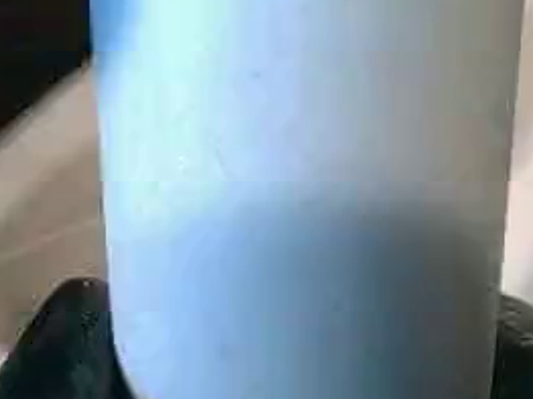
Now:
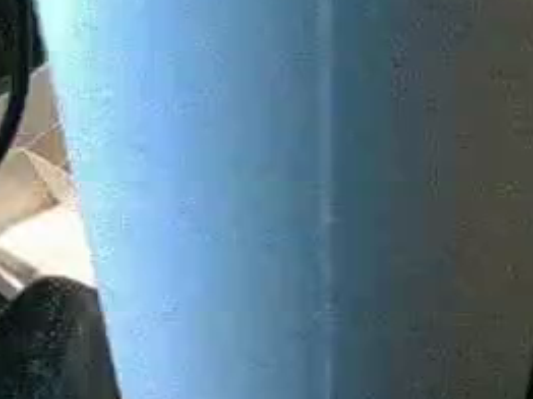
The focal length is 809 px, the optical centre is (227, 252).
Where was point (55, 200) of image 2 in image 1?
out of view
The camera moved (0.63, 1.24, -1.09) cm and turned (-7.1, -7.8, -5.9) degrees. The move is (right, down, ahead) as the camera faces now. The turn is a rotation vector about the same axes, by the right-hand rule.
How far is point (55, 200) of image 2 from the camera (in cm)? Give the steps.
Same point in image 1: out of view, so can't triangulate
Depth: about 34.1 cm
